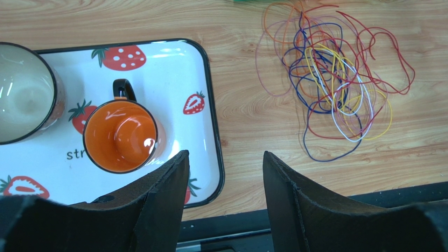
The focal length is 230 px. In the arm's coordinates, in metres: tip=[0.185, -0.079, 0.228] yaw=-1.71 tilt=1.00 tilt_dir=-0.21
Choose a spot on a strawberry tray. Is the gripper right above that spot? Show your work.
Strawberry tray: at (205, 78)
Going straight down, the gripper lands at: (211, 155)
Gap right in the image ≈ -0.013 m
Gap up in the image ≈ 0.124 m
Image right, in the arm's axes = (cos(yaw), sin(yaw)) = (cos(-1.71), sin(-1.71)) = (-0.139, -0.990)
Image up, in the arm's axes = (-sin(yaw), cos(yaw)) = (0.990, -0.139)
Move = gap right * image right + gap up * image up = -0.013 * (-0.139, -0.990) + 0.124 * (0.990, -0.139) = (0.125, -0.004) m
Goal = tip + move = (0.185, -0.079) + (0.125, -0.004) = (0.310, -0.083) m
Length of the move = sqrt(0.125^2 + (-0.004)^2) = 0.125 m
Lined up (within 0.02 m)? 0.125 >= 0.02, so no
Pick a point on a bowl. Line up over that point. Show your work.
Bowl: at (21, 94)
Going straight down, the gripper lands at: (211, 155)
Gap right in the image ≈ -0.283 m
Gap up in the image ≈ 0.086 m
Image right, in the arm's axes = (cos(yaw), sin(yaw)) = (cos(-1.71), sin(-1.71)) = (-0.139, -0.990)
Image up, in the arm's axes = (-sin(yaw), cos(yaw)) = (0.990, -0.139)
Move = gap right * image right + gap up * image up = -0.283 * (-0.139, -0.990) + 0.086 * (0.990, -0.139) = (0.124, 0.268) m
Goal = tip + move = (0.185, -0.079) + (0.124, 0.268) = (0.309, 0.189) m
Length of the move = sqrt(0.124^2 + 0.268^2) = 0.295 m
Already lined up (within 0.02 m)? 0.295 >= 0.02, so no
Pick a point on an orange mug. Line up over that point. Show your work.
Orange mug: at (121, 135)
Going straight down, the gripper lands at: (211, 155)
Gap right in the image ≈ -0.138 m
Gap up in the image ≈ 0.029 m
Image right, in the arm's axes = (cos(yaw), sin(yaw)) = (cos(-1.71), sin(-1.71)) = (-0.139, -0.990)
Image up, in the arm's axes = (-sin(yaw), cos(yaw)) = (0.990, -0.139)
Move = gap right * image right + gap up * image up = -0.138 * (-0.139, -0.990) + 0.029 * (0.990, -0.139) = (0.048, 0.133) m
Goal = tip + move = (0.185, -0.079) + (0.048, 0.133) = (0.233, 0.054) m
Length of the move = sqrt(0.048^2 + 0.133^2) = 0.141 m
Already lined up (within 0.02 m)? 0.141 >= 0.02, so no
